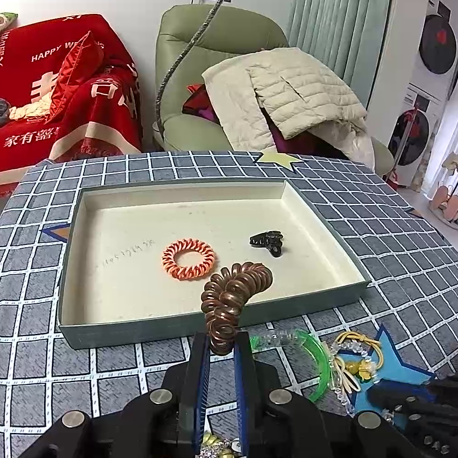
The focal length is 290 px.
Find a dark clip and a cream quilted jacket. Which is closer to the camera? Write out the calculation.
Dark clip: at (269, 240), depth: about 31.8 cm
Cream quilted jacket: at (303, 96), depth: about 66.9 cm
Compare the depths: 31.8 < 66.9
Closer: dark clip
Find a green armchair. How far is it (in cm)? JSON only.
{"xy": [236, 31], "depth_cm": 104.5}
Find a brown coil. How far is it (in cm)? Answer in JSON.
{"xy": [228, 290], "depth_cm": 13.9}
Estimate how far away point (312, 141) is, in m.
0.79
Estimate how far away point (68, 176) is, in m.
0.41
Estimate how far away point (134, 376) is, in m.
0.20
